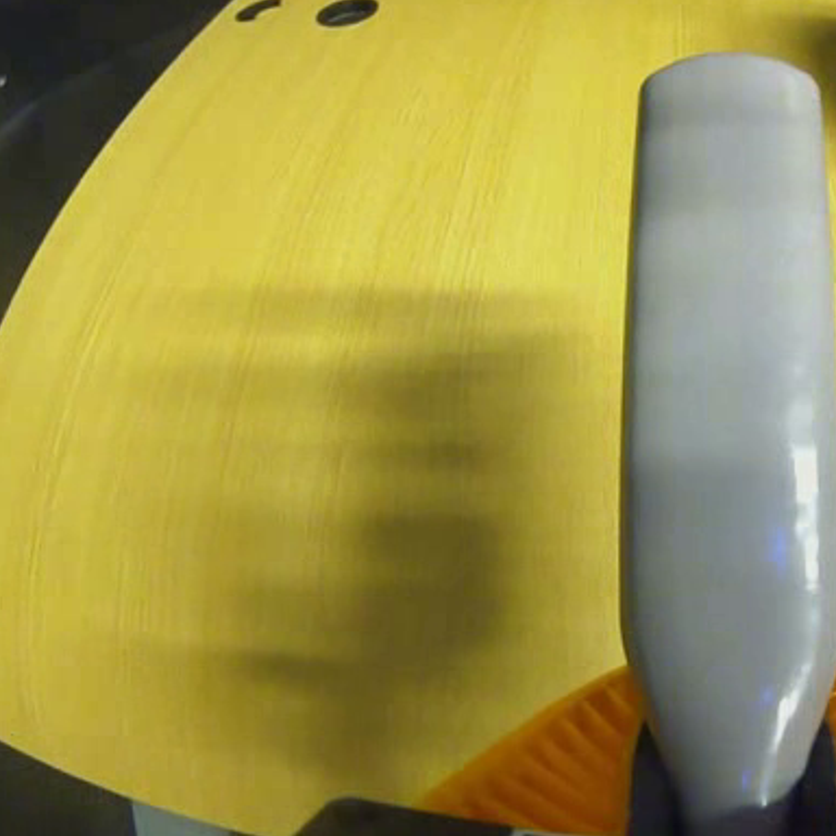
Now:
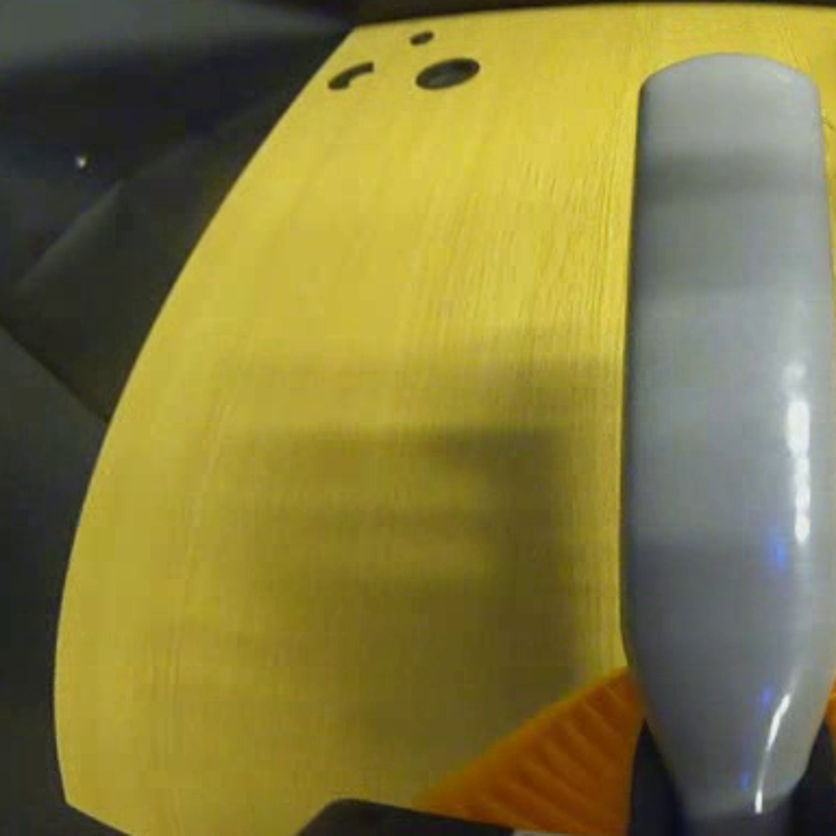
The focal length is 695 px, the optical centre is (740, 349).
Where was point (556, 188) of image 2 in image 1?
[437, 133]
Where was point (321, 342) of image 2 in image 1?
[205, 275]
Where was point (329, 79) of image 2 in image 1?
[237, 11]
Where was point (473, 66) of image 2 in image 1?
[373, 6]
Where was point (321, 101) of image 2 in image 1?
[226, 31]
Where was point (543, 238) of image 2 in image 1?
[417, 182]
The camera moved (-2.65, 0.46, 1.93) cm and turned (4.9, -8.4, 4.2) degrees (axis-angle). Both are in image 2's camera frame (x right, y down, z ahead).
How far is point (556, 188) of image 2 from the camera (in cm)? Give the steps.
In image 1: (437, 133)
Lens distortion: too large to triangulate
Estimated depth ≈ 38.4 cm
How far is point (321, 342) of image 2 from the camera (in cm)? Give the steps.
In image 1: (205, 275)
Lens distortion: too large to triangulate
Estimated depth ≈ 30.4 cm
